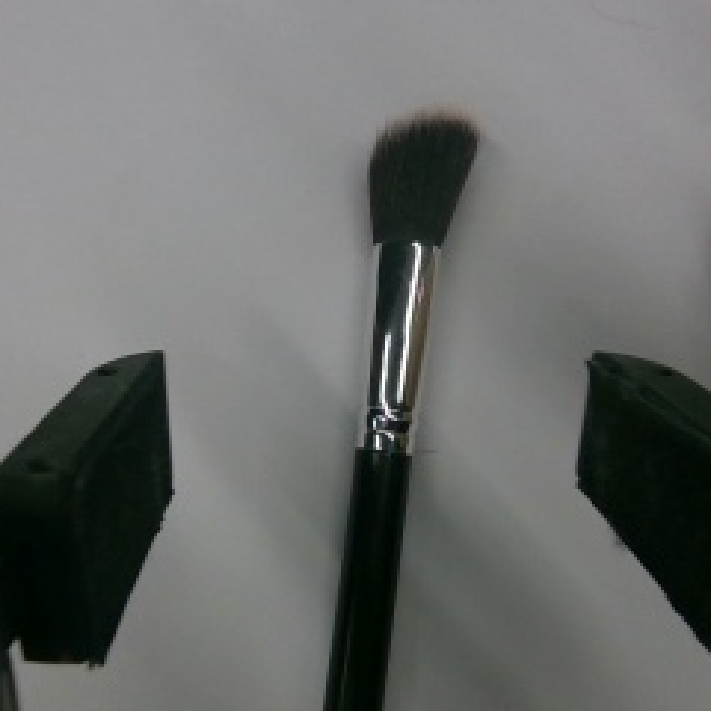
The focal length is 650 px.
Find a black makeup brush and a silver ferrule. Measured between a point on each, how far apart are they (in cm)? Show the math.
Black makeup brush: at (425, 149), depth ≈ 14.0 cm
Silver ferrule: at (407, 259), depth ≈ 14.0 cm
Offset in the image plane ≈ 2.4 cm
Depth offset = 14.0 - 14.0 = 0.0 cm
Total distance = sqrt(offset in the image plane^2 + depth offset^2) = sqrt(2.4^2 + 0.0^2) = 2.4 cm
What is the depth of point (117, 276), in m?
0.155
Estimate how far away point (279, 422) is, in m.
0.146
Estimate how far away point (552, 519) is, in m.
0.139
